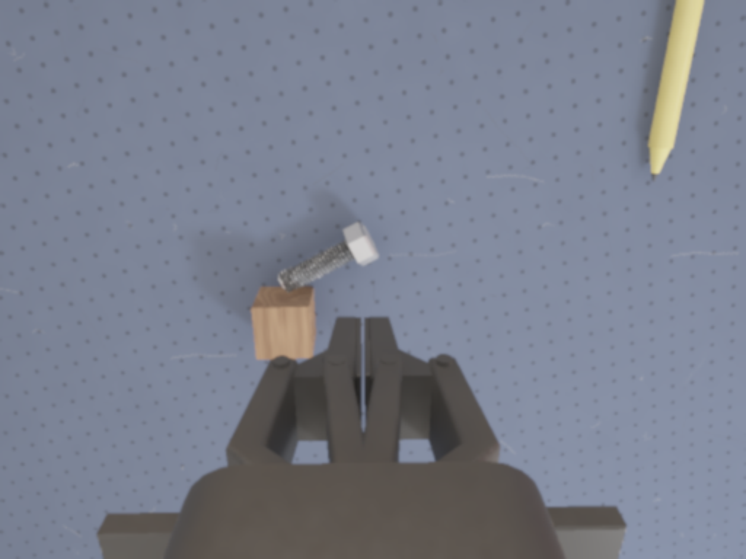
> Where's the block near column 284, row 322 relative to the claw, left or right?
Left
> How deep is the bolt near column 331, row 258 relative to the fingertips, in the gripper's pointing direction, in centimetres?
9.7 centimetres
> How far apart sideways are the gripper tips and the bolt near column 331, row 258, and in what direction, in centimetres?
Left 1.5 centimetres
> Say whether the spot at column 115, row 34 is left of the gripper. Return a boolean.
True
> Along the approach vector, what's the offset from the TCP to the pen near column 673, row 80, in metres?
0.108 metres
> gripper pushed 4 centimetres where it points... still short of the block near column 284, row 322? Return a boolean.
True
